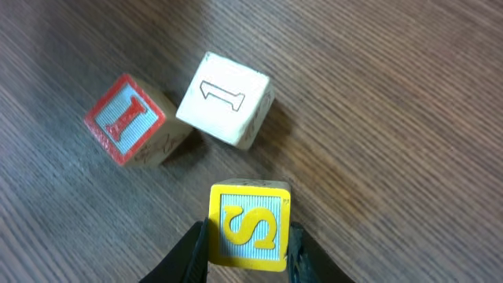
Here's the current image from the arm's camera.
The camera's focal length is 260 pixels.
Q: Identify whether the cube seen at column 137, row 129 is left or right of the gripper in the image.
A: left
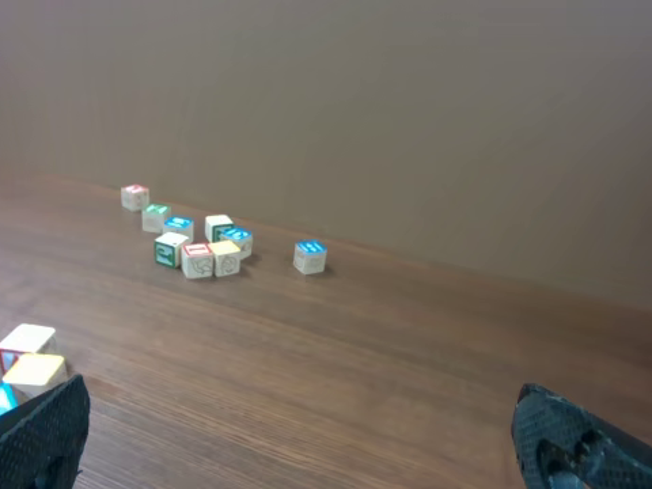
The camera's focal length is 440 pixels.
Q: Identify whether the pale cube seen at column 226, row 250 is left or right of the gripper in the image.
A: left
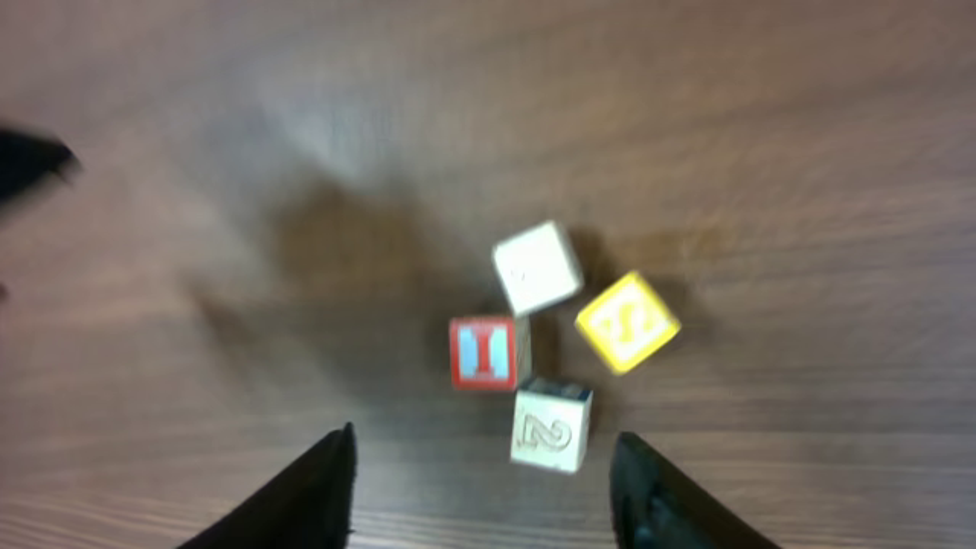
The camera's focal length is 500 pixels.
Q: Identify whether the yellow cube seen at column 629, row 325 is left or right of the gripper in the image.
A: right
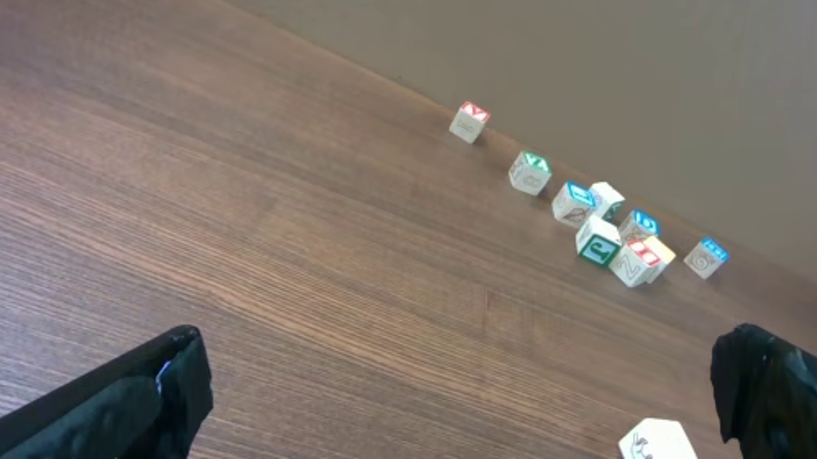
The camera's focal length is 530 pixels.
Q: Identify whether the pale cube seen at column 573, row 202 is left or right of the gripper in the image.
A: right
